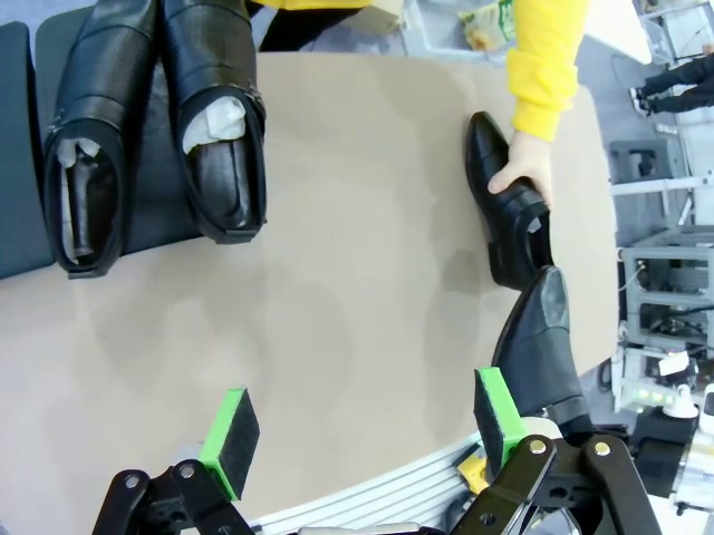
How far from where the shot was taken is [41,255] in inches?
12.07

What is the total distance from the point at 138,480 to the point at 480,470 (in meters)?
0.797

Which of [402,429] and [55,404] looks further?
[402,429]

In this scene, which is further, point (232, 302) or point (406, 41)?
point (406, 41)

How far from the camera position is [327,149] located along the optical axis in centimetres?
49.1

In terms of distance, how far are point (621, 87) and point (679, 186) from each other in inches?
45.41

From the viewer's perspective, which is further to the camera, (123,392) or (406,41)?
(406,41)

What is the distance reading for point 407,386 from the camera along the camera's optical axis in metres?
0.559

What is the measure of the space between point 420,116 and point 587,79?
8.022ft

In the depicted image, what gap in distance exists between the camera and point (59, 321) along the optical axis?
36.7cm

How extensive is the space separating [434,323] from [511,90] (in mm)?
339

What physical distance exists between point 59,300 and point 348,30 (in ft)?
4.678

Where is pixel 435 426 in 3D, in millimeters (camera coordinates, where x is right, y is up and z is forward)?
(114, -233, 585)

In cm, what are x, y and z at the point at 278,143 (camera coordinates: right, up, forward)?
(-10.0, 15.7, 46.4)

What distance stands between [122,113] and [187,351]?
280 mm

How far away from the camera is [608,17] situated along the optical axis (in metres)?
0.808

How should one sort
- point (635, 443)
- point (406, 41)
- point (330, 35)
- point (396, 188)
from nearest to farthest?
point (635, 443)
point (396, 188)
point (330, 35)
point (406, 41)

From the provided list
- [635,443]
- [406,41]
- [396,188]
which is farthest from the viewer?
[406,41]

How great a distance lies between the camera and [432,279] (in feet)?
1.856

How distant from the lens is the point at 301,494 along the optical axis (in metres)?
0.500

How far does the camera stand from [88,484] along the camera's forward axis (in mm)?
378

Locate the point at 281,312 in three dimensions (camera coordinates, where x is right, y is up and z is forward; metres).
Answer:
(-0.095, -0.046, 0.479)

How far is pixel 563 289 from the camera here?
1.317 ft
